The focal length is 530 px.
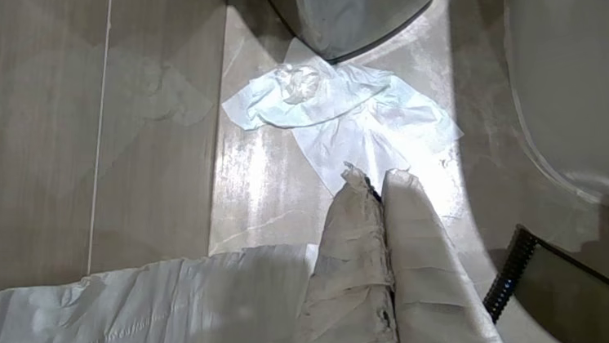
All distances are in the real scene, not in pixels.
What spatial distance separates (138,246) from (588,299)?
488mm

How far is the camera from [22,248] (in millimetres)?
292

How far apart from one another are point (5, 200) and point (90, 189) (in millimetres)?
85

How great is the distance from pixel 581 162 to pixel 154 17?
0.439 m

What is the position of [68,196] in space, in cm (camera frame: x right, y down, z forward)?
(-14.5, 1.6, 33.2)

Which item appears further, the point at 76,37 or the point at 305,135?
the point at 305,135

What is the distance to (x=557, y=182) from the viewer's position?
0.609 m

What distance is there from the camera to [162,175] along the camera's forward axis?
484 mm

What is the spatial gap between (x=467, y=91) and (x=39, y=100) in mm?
475

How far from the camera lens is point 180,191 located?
0.530 meters

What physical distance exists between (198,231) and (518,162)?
37.6 cm

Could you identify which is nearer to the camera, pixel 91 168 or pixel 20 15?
pixel 20 15

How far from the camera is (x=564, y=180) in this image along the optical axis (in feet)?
1.972

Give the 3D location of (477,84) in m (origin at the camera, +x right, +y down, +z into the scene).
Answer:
(0.204, -0.101, 0.630)

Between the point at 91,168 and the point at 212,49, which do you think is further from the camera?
the point at 212,49

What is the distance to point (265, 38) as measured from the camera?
64.7 cm

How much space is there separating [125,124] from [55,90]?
9.4cm

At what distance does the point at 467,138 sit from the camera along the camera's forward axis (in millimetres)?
623

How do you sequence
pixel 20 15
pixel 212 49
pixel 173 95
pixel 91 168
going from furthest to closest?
pixel 212 49, pixel 173 95, pixel 91 168, pixel 20 15

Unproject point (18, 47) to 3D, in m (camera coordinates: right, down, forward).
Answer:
(-0.143, -0.061, 0.277)

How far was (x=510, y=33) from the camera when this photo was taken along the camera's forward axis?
0.629 metres

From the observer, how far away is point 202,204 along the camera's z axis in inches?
23.67

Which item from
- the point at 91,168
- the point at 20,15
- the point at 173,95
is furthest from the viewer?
the point at 173,95
